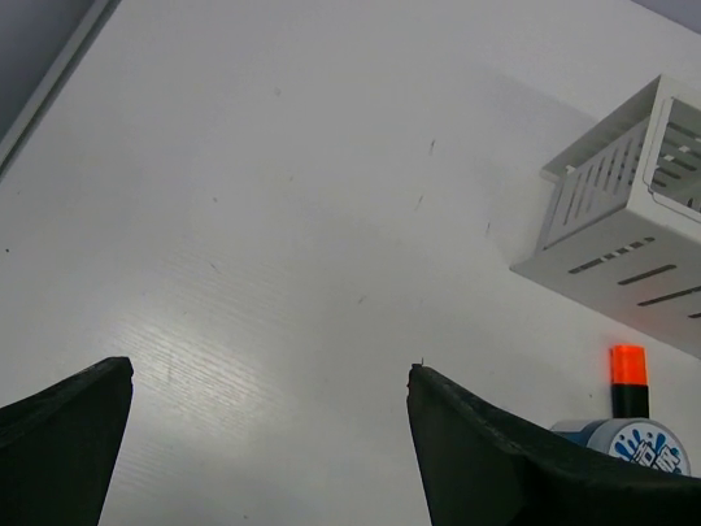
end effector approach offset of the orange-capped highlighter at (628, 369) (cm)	14.7
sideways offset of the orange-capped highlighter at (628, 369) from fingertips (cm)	28.2 to the right
